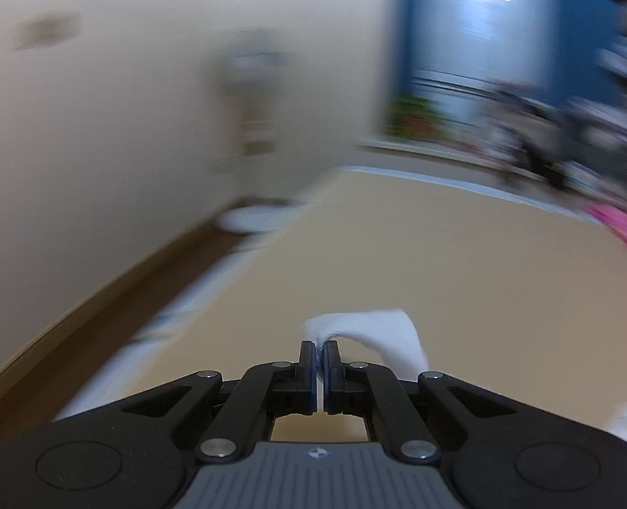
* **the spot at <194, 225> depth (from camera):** 159.1 cm.
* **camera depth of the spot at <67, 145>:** 85.5 cm.
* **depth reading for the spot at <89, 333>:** 98.3 cm.
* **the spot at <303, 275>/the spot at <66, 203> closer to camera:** The spot at <303, 275>.
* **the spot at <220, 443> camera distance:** 6.1 cm.
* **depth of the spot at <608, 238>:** 86.3 cm.
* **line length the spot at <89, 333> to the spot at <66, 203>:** 44.6 cm.
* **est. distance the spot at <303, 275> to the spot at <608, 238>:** 109.5 cm.
